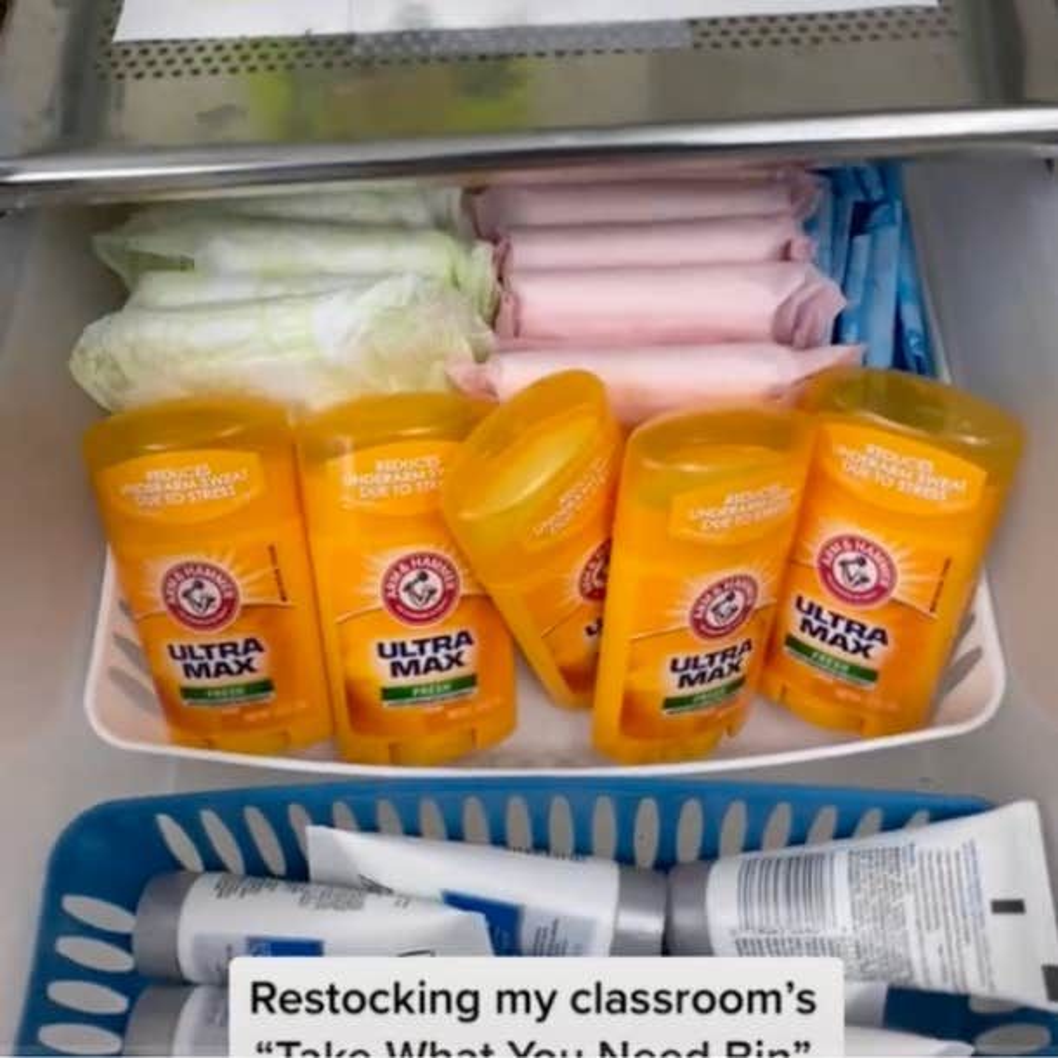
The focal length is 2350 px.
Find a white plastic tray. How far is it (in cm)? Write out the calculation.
Position in the image: (536, 715)
Edges: (85, 701), (987, 715)
Size in pixels = √((987 - 85)² + (715 - 701)²) = 902 px
Physical size ≈ 25.4 cm
Depth = focal length × physical size / size in pixels = 2350 × 25.4 / 902 = 66.2 cm
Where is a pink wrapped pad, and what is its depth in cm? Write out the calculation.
Position in the image: (661, 373)
Edges: (453, 377), (859, 359)
Size in pixels = √((859 - 453)² + (377 - 359)²) = 406 px
Physical size ≈ 10.9 cm
Depth = focal length × physical size / size in pixels = 2350 × 10.9 / 406 = 63.1 cm
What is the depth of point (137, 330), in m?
0.62
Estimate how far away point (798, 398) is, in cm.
63.7
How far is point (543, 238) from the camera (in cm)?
64.6
